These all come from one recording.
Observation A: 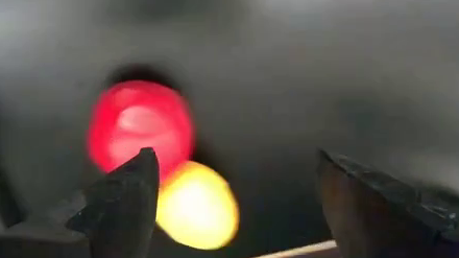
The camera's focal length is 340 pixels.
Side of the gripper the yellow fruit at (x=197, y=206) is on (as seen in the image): left
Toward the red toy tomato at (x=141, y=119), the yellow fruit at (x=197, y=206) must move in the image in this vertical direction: up.
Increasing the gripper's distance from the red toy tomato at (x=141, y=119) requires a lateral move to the right.
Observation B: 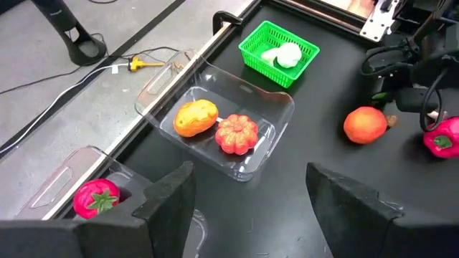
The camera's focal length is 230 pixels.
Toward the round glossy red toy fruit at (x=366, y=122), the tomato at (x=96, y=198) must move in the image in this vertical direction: up.
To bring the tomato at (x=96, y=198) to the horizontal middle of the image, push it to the right.
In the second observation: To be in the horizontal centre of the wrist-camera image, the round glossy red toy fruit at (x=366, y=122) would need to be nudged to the left.
